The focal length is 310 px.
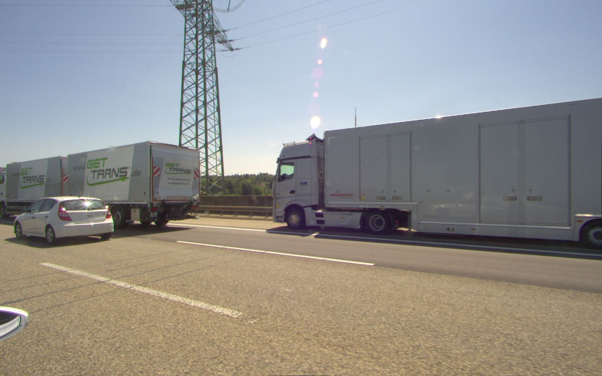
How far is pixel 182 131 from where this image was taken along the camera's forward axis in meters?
58.0

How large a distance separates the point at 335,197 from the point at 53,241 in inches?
379

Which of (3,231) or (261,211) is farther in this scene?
(261,211)

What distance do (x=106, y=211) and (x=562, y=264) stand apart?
1285cm

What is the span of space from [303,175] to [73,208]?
27.0 ft

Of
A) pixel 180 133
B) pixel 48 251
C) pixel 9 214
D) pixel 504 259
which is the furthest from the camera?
pixel 180 133

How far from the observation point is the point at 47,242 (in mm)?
10010

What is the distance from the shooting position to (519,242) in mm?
9895

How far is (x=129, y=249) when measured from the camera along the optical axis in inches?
344

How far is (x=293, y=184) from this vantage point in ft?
44.6

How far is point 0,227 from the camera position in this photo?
49.0 feet

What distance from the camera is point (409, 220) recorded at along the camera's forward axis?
11611 millimetres

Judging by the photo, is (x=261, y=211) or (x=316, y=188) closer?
(x=316, y=188)

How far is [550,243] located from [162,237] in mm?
12968

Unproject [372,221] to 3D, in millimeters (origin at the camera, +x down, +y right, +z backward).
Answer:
(1068, 2807, -12170)

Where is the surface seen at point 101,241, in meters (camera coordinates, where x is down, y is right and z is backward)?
(1.52, -6.58, -10.14)

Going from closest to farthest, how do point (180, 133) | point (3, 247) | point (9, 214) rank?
point (3, 247)
point (9, 214)
point (180, 133)

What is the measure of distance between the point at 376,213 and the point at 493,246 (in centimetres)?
409

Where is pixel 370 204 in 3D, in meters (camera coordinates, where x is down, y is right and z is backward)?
(0.39, 2.62, -11.73)

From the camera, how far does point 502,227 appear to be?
9547 mm

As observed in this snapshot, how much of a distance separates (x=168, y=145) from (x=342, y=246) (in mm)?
8926

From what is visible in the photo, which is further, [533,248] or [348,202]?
[348,202]

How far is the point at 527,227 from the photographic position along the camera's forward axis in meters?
9.22
